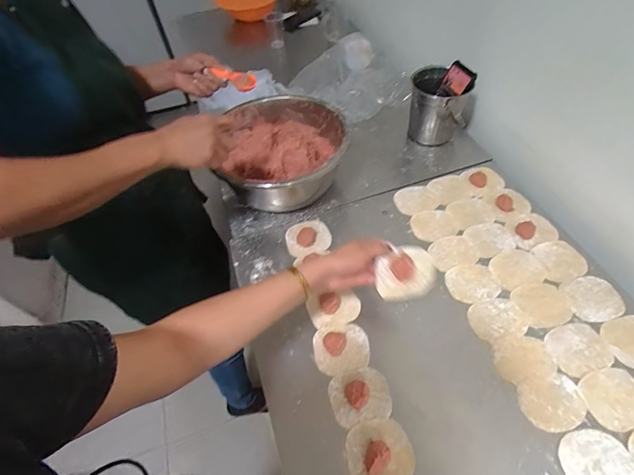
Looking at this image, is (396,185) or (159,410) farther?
(159,410)

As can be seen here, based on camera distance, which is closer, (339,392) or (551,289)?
(339,392)

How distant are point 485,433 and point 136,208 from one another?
2.186 ft

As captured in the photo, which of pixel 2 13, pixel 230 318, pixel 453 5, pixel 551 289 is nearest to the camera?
pixel 230 318

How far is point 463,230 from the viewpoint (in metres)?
0.665

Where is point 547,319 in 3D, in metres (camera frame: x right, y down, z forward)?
(0.365, 0.130, 0.553)

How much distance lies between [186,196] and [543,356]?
25.88 inches

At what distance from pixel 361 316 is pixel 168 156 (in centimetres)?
38.2

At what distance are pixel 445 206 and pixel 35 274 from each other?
2.706 feet

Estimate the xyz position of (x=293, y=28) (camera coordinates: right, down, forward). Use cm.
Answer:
(-8.1, -72.3, 120.7)

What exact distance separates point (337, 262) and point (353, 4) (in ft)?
2.633

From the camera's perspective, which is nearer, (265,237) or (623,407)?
(623,407)

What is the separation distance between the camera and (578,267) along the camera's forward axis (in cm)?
60.3

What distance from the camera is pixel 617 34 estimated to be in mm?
794

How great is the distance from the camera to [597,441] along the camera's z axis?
45.2 cm

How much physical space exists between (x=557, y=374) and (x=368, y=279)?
305 millimetres

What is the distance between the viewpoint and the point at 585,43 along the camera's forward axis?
32.75 inches

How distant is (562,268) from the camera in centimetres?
60.4

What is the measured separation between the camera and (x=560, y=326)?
1.784 feet

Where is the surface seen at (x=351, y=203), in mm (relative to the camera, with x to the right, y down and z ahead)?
(73, -72, 732)

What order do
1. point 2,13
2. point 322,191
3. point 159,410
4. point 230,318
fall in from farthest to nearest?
point 159,410 > point 322,191 > point 2,13 > point 230,318

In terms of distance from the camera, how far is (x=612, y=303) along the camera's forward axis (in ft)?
1.838

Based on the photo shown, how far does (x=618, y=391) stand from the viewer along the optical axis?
483mm
